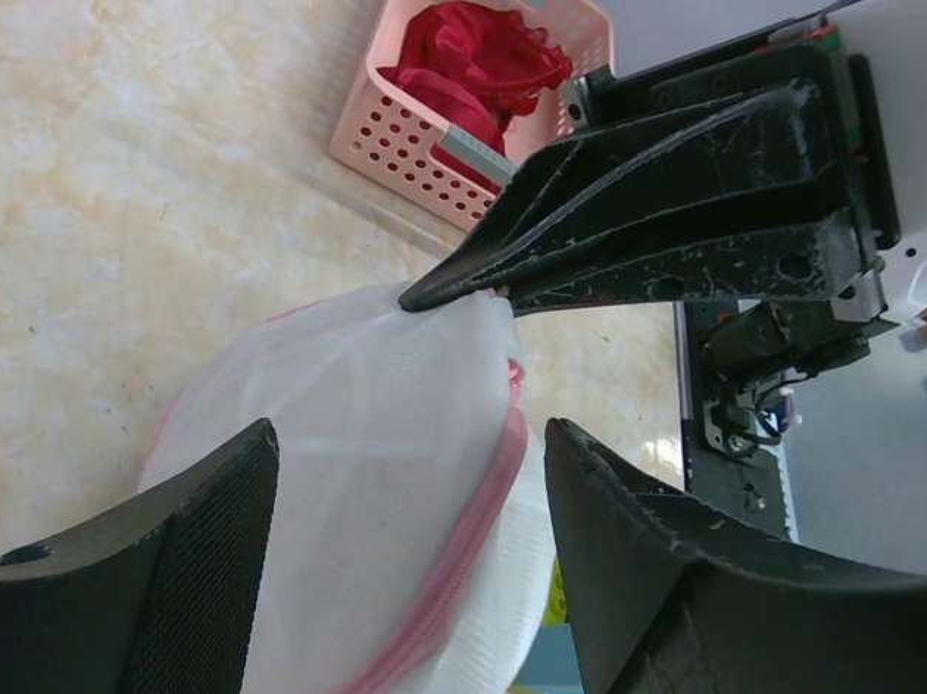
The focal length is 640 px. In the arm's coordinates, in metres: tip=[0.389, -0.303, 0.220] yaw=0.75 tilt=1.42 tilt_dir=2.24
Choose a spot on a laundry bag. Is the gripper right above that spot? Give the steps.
Laundry bag: pixel (408, 562)
Where the gripper would land: (367, 471)
Gap right in the image ≈ 0.009 m
Gap up in the image ≈ -0.024 m
Image right, in the arm's axes = (cos(yaw), sin(yaw)) = (cos(0.75), sin(0.75)) = (0.732, 0.682)
Image up, in the arm's axes = (-sin(yaw), cos(yaw)) = (-0.682, 0.732)
Move = gap right · image right + gap up · image up = 0.009 · (0.732, 0.682) + (-0.024) · (-0.682, 0.732) = (0.023, -0.011) m
Target = tip + move = (0.389, -0.303) + (0.023, -0.011) = (0.412, -0.314) m
Length of the move = √(0.023² + (-0.011)²) = 0.025 m
Lined up (within 0.02 m)? 0.025 ≥ 0.02, so no
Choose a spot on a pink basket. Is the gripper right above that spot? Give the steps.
Pink basket: pixel (386, 136)
Where the gripper would land: (367, 471)
Gap right in the image ≈ 0.055 m
Gap up in the image ≈ 0.289 m
Image right, in the arm's axes = (cos(yaw), sin(yaw)) = (cos(0.75), sin(0.75)) = (0.732, 0.682)
Image up, in the arm's axes = (-sin(yaw), cos(yaw)) = (-0.682, 0.732)
Move = gap right · image right + gap up · image up = 0.055 · (0.732, 0.682) + 0.289 · (-0.682, 0.732) = (-0.157, 0.249) m
Target = tip + move = (0.389, -0.303) + (-0.157, 0.249) = (0.232, -0.054) m
Length of the move = √((-0.157)² + 0.249²) = 0.294 m
Lined up (within 0.02 m)? 0.294 ≥ 0.02, so no
